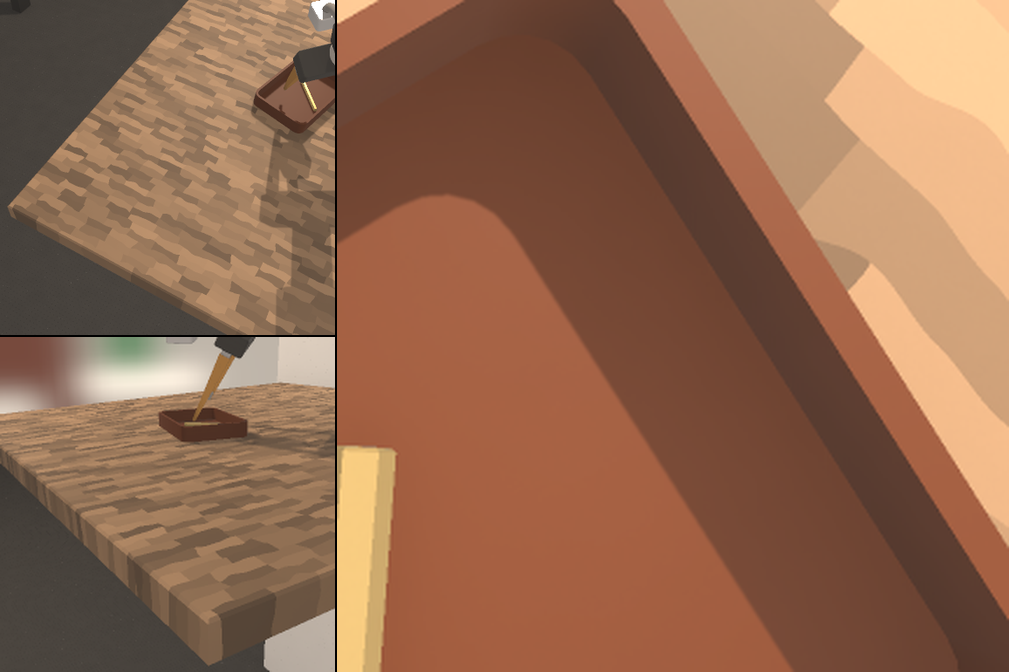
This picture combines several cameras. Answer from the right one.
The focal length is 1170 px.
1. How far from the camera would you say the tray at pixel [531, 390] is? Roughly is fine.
120 mm from the camera.
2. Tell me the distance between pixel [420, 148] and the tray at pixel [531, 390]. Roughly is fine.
Approximately 28 mm.
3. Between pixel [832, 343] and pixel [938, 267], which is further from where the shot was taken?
Pixel [938, 267], it's more distant.
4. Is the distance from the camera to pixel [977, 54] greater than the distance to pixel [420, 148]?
Yes.
